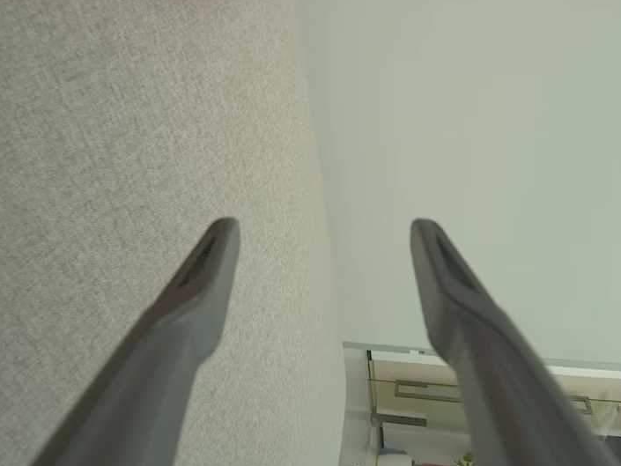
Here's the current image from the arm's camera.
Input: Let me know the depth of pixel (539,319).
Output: 877 millimeters
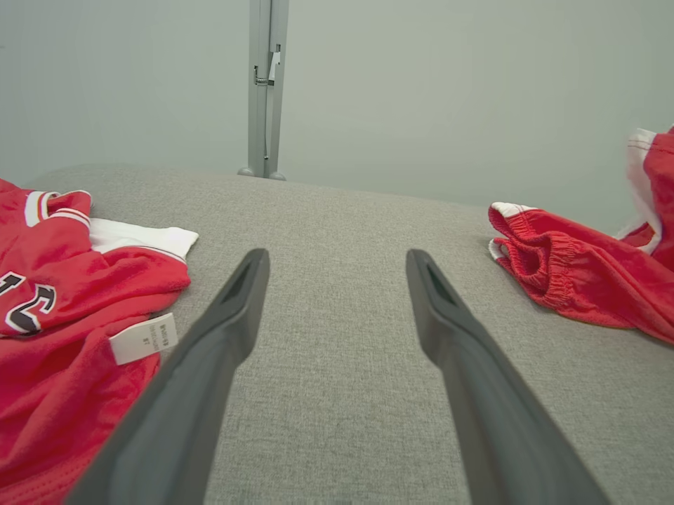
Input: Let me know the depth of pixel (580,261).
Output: 271 millimeters
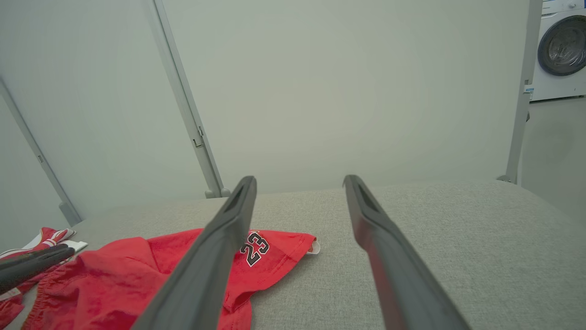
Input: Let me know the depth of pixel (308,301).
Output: 234 millimeters
